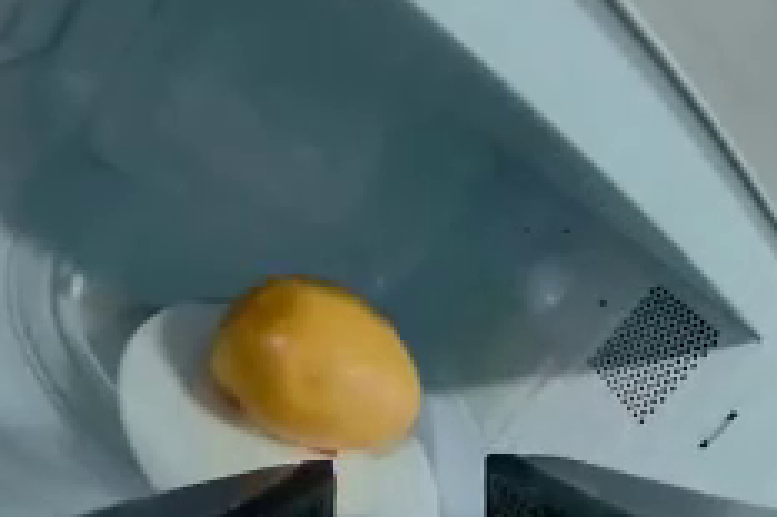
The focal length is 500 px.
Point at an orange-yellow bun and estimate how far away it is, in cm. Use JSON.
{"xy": [311, 365], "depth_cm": 17.7}
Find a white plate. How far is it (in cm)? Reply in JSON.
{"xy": [161, 371], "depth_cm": 18.3}
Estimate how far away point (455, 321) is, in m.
0.337
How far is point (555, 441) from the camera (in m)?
0.240
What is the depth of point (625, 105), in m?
0.114
